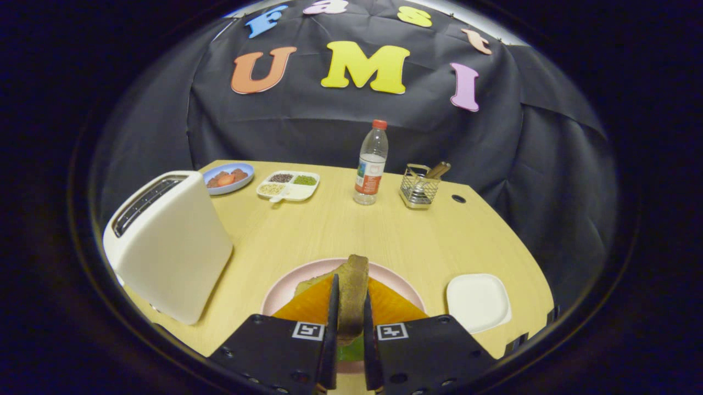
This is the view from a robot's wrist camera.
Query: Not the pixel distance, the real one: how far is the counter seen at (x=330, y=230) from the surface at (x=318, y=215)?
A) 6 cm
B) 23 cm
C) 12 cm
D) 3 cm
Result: A
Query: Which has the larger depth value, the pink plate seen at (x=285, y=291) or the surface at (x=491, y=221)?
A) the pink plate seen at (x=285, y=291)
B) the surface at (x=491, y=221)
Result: B
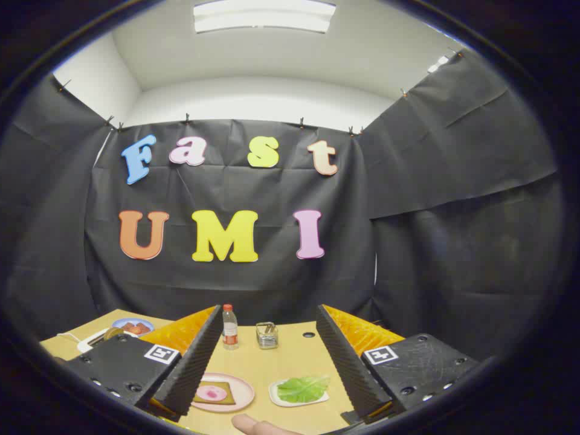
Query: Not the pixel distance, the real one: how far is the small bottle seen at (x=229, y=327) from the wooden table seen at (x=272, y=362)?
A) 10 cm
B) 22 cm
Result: B
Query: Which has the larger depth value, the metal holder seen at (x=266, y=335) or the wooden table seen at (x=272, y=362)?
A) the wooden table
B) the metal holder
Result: B
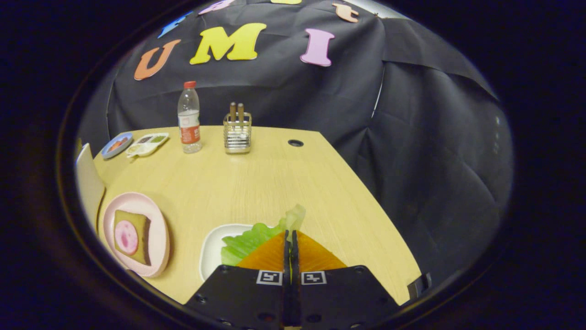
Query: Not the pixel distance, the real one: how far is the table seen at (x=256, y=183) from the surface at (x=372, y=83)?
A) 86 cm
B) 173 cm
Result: A
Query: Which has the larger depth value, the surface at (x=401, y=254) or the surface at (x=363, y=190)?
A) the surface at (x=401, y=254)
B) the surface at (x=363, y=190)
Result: B
